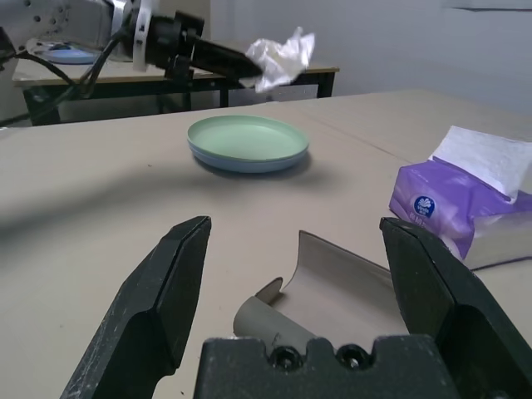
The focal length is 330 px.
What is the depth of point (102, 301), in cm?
24.8
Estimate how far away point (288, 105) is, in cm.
80.9
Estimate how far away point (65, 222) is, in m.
0.330
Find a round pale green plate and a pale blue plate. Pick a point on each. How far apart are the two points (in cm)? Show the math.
Round pale green plate: at (250, 137), depth: about 55.9 cm
Pale blue plate: at (250, 165), depth: about 43.4 cm
Difference in the image plane: about 5.9 cm
Depth difference = 55.9 - 43.4 = 12.5 cm
Straight-line distance = sqrt(difference in the image plane^2 + depth difference^2) = sqrt(5.9^2 + 12.5^2) = 13.8 cm
